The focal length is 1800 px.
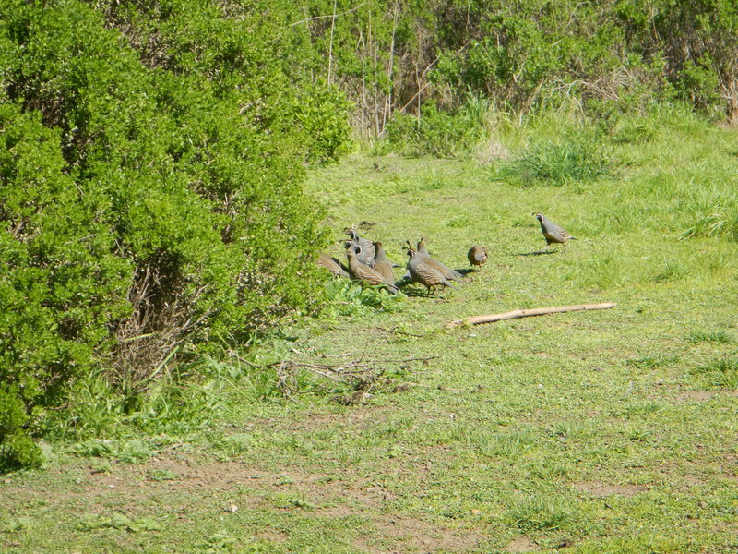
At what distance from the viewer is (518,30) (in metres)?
32.0

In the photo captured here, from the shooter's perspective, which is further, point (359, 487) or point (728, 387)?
point (728, 387)

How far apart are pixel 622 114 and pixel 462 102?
126 inches

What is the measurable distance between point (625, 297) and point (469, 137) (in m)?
14.9

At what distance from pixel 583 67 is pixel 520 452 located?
78.1ft

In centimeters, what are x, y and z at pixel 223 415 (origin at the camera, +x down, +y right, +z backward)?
(89, -94, -1170)

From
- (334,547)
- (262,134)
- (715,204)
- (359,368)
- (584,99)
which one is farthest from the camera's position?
(584,99)

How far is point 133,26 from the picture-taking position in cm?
1509

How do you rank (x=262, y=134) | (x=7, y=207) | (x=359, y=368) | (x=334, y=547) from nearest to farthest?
(x=334, y=547) → (x=7, y=207) → (x=359, y=368) → (x=262, y=134)

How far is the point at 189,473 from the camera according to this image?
402 inches

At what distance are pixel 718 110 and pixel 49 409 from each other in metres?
24.0

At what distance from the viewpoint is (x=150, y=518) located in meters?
9.16

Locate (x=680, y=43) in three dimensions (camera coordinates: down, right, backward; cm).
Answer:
(-442, 591, -3425)

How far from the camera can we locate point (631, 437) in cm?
1062

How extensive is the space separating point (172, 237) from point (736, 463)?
3657 mm

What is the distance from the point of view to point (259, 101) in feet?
54.9

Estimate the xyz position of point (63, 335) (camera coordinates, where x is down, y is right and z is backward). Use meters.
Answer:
(0.34, -1.77, -10.41)

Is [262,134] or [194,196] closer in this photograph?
[194,196]

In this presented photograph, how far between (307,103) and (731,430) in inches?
709

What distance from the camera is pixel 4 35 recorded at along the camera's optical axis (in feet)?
36.7

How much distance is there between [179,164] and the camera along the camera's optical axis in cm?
1230

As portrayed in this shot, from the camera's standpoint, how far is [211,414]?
11.6m

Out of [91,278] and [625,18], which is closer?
[91,278]
